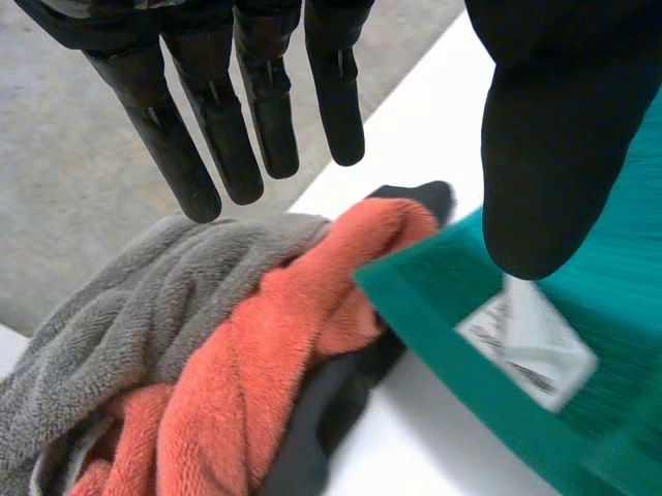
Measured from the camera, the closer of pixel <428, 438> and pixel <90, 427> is pixel <428, 438>.
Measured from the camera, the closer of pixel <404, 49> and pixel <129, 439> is pixel <129, 439>.
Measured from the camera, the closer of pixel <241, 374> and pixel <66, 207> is pixel <241, 374>.
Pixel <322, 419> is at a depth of 7.8 inches.
